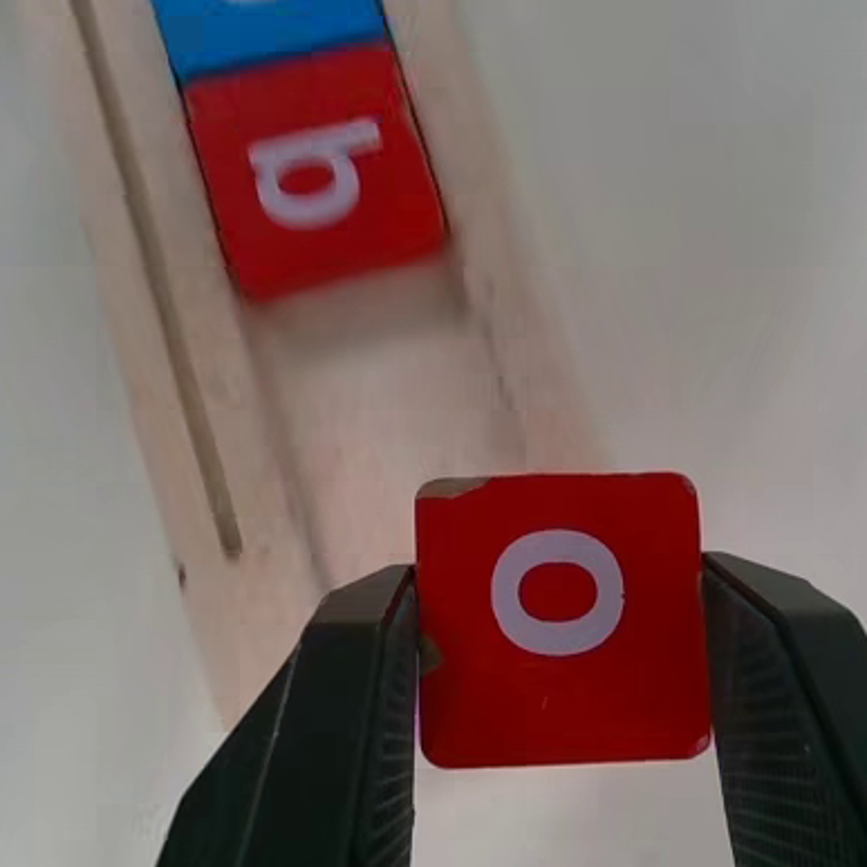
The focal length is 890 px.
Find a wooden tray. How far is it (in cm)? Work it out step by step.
Position in the image: (294, 422)
Endpoints: (119, 354), (520, 239)
Size in the image = √((520 − 119)² + (354 − 239)²) = 417 px
Actual size ≈ 7.0 cm
Distance from the camera = focal length × actual size ÷ size in the image = 890 × 7.0 ÷ 417 = 14.9 cm
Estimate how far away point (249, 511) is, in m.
0.150
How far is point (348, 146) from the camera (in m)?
0.139
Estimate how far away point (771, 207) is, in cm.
16.9
